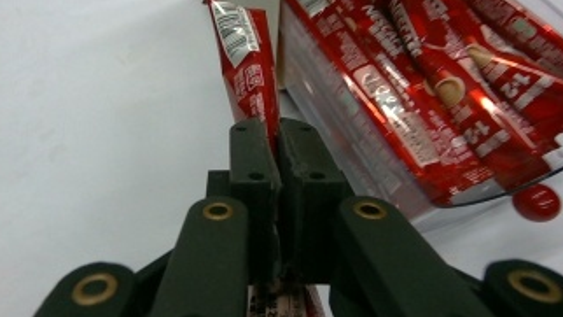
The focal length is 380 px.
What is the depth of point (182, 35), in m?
0.304
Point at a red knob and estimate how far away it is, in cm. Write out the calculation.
Pixel: (535, 202)
Edge pixels: (535, 184), (535, 221)
Size in the image = 221 − 184 = 37 px
Physical size ≈ 1.6 cm
Distance = focal length × physical size / size in the image = 380 × 1.6 / 37 = 16.4 cm
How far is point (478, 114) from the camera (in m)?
0.173
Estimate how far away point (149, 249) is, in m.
0.196
